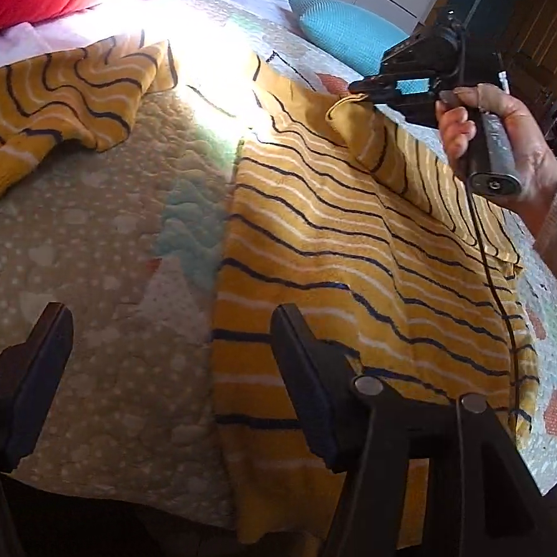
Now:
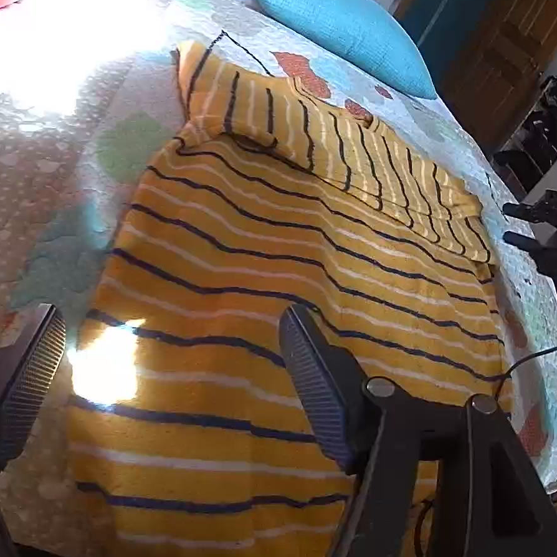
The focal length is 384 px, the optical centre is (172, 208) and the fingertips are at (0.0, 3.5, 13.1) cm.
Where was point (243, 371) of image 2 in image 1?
[352, 309]
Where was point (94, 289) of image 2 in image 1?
[223, 244]
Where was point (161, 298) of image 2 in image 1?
[275, 255]
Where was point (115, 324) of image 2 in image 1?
[247, 271]
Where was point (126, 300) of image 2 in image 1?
[251, 253]
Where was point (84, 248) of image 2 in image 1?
[206, 213]
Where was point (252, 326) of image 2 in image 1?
[349, 279]
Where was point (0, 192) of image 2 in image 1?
[123, 162]
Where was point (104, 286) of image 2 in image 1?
[233, 241]
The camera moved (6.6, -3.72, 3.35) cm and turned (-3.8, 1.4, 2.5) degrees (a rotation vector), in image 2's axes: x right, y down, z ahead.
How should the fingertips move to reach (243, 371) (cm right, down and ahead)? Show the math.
Match in image 1: (352, 309)
Lens distortion: too large to triangulate
Depth ≈ 17.1 cm
Right of the camera ≈ 3.4 cm
Down from the camera ≈ 7.8 cm
Offset = (right, down, depth) - fingertips = (3.4, 7.8, 17.1) - (0.0, 3.5, 13.1) = (3.4, 4.3, 4.0) cm
Would closing now pinch that exact spot? no
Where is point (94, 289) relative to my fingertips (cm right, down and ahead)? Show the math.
Match in image 1: (223, 244)
Lens distortion: small
Without the rotation = (223, 244) rotated by (3.8, -1.4, -2.5) degrees = (214, 216)
Shift in x = 214 - 94 = 120 px
Pixels from centre = 214 - 172 = 42 px
Depth = (focal length * move right - pixels from centre * move ahead) / shift = (384 * 6.6 - 42 * 3.35) / 120 = (2534.4 - 140.7) / 120 = 2393.7 / 120 = 19.9 cm
Right of the camera ≈ -4.2 cm
Down from the camera ≈ 4.3 cm
Offset = (right, down, depth) - fingertips = (-4.2, 4.3, 19.9) - (0.0, 3.5, 13.1) = (-4.2, 0.8, 6.8) cm
Would closing now pinch that exact spot? no
